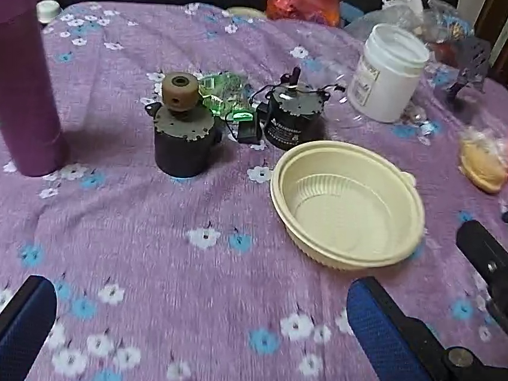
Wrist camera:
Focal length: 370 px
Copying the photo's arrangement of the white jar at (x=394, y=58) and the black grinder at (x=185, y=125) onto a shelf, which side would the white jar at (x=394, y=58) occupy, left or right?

Right

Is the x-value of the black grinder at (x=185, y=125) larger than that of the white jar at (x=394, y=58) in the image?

No

